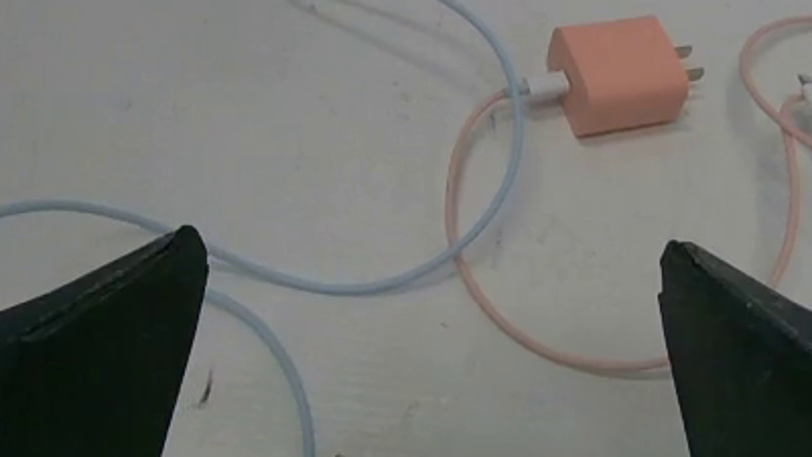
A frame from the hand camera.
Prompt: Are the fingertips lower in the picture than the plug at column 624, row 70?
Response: Yes.

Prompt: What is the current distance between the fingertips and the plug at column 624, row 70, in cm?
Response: 17.3 cm.

